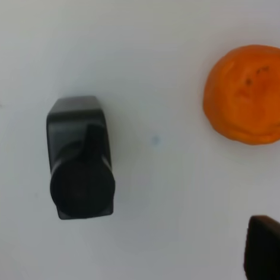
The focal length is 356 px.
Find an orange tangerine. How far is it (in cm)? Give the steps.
Pixel: (245, 94)
Edge pixels: (244, 46), (244, 143)
Span in pixels = 143 - 46 = 97 px
Real span ~ 7.2 cm
Distance = focal length * real span / span in pixels = 356 * 7.2 / 97 = 26.4 cm
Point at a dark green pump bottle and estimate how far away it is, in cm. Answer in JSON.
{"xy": [81, 161], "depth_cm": 17.4}
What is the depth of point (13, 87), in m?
0.288
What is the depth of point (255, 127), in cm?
25.3
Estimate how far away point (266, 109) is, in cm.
24.8
